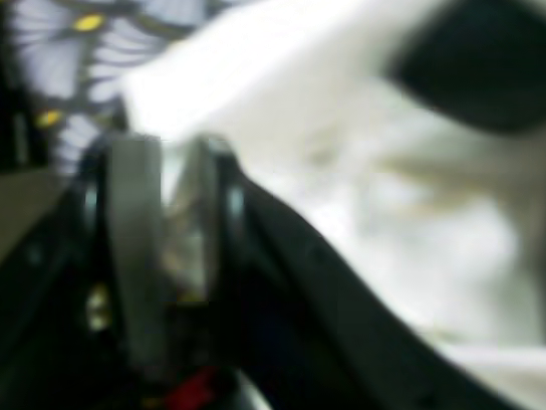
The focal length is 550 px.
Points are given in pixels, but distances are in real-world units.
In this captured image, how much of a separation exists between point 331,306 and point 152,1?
100 millimetres

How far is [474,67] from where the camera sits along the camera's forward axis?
134mm

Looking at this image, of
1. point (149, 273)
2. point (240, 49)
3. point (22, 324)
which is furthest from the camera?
point (240, 49)

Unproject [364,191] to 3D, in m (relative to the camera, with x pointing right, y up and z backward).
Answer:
(0.021, 0.003, -0.138)

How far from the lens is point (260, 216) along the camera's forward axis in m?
0.09

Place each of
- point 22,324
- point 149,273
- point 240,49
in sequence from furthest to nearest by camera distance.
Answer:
1. point 240,49
2. point 149,273
3. point 22,324

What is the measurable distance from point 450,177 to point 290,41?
0.162 feet

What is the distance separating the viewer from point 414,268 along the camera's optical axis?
0.14 m

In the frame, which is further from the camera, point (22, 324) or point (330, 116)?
point (330, 116)

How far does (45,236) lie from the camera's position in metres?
0.08

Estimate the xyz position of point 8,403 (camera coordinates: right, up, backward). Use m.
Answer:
(-0.030, -0.023, -0.058)

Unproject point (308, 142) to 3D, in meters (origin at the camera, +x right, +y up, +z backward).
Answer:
(0.008, 0.015, -0.137)

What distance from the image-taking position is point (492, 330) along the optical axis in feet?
0.44

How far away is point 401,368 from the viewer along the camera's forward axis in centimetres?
6.4

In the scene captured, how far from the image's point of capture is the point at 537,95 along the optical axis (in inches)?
5.26

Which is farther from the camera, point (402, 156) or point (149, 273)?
point (402, 156)

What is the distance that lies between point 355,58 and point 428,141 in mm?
26

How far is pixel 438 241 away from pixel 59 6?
0.11 m

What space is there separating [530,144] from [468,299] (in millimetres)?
39

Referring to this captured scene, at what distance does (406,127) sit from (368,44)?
0.02m

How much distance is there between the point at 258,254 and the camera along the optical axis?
0.280ft

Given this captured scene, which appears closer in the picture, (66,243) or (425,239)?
(66,243)

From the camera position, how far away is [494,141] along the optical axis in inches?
5.46
